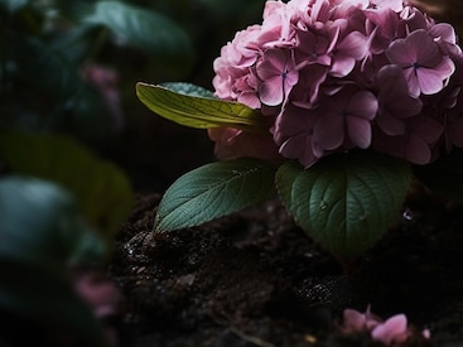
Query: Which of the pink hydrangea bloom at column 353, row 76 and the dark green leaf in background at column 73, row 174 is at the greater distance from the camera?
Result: The pink hydrangea bloom, it's more distant.
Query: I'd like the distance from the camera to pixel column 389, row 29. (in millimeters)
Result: Estimated at 941 millimetres.
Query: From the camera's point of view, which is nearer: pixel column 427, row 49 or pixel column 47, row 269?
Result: Pixel column 47, row 269 is closer.
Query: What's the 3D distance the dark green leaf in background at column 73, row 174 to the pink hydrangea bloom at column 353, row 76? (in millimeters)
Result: The distance is about 230 millimetres.
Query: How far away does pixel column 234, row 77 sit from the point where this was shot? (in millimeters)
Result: 964 millimetres, roughly.
